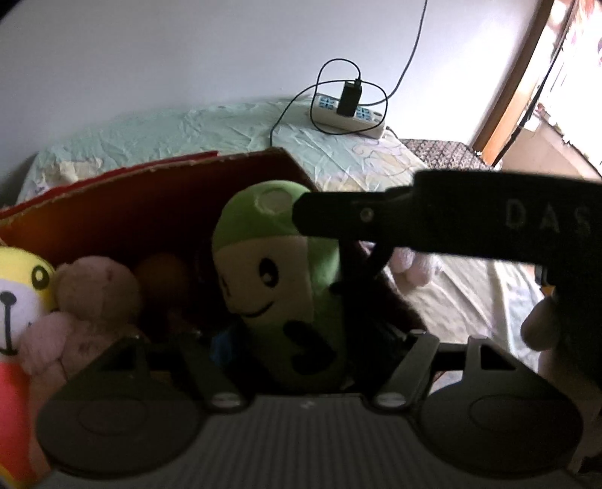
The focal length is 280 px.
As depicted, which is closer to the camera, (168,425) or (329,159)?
(168,425)

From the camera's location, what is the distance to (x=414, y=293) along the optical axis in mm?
305

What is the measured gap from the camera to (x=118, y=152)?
34.8cm

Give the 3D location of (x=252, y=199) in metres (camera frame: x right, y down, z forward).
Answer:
(-0.028, -0.025, 0.131)

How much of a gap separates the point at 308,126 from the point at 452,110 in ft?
2.478

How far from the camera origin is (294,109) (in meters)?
0.546

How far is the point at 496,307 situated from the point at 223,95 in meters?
0.615

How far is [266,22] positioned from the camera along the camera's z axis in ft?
1.331

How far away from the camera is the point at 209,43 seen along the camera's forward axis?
1.274 feet

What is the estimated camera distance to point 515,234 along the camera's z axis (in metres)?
0.045

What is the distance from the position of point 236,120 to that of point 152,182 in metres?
0.369

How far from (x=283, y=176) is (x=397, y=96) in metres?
0.719

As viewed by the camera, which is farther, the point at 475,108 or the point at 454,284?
the point at 475,108

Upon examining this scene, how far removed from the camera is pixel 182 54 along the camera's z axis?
1.240 feet

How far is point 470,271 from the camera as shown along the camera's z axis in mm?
355

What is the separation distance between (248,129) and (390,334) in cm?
45.1

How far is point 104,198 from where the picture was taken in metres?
0.146

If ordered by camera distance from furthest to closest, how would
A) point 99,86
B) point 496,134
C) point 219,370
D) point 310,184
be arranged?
1. point 496,134
2. point 99,86
3. point 310,184
4. point 219,370

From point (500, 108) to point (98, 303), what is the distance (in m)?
1.522

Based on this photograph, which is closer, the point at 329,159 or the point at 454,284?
the point at 454,284

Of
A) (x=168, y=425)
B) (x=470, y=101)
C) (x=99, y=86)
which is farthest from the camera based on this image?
(x=470, y=101)

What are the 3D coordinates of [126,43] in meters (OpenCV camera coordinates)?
(-0.314, -0.355, 0.298)

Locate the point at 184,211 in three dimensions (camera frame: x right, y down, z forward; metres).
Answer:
(-0.094, -0.029, 0.194)
